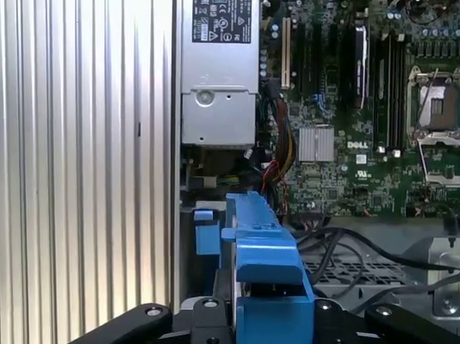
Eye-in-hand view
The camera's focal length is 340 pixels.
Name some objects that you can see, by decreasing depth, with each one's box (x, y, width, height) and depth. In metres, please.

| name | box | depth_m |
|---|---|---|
| black cable | [297, 234, 36, 20] | 0.444 |
| black cable | [420, 201, 39, 32] | 0.437 |
| black cable | [314, 227, 145, 45] | 0.376 |

